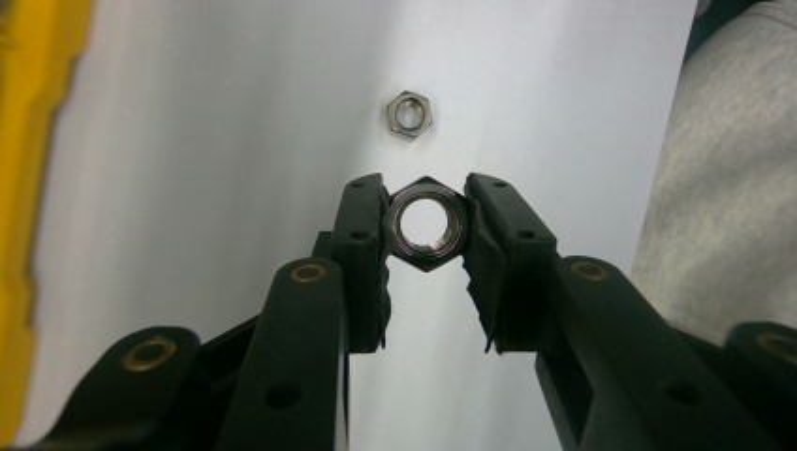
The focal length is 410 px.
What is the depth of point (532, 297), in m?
0.084
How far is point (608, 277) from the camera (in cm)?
7.4
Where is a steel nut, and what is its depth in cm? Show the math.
Pixel: (427, 258)
Edges: (407, 262), (445, 186)
Apparent size = sqrt((445 - 407)^2 + (262 - 186)^2) = 85 px
Physical size ≈ 2.1 cm
Depth = focal length * physical size / apparent size = 410 * 2.1 / 85 = 10.1 cm
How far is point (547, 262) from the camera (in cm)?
8.1
